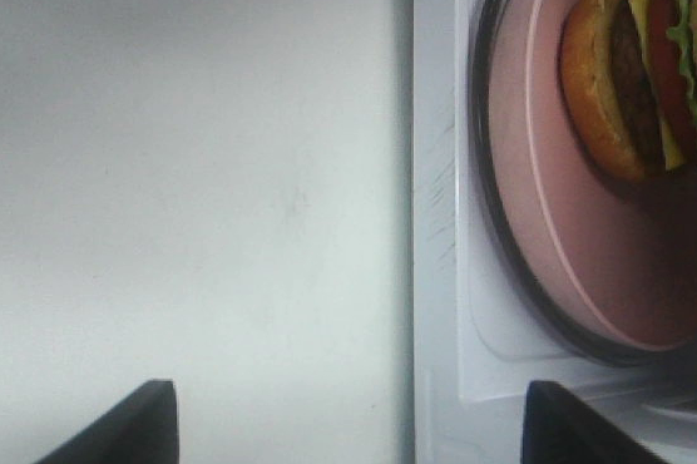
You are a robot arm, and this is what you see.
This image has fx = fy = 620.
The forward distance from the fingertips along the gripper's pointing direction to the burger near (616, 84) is 194 millimetres.
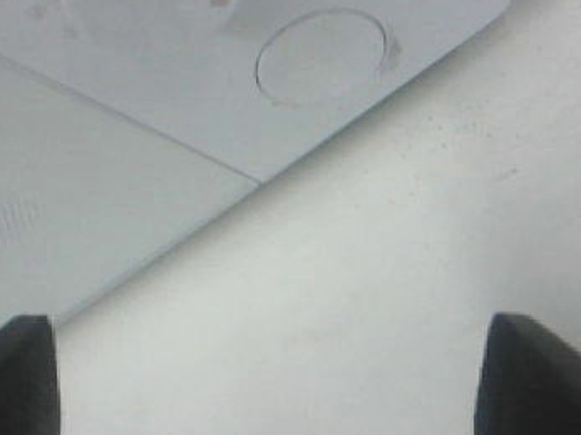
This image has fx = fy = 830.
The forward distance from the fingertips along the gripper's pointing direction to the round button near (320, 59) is 111 millimetres.
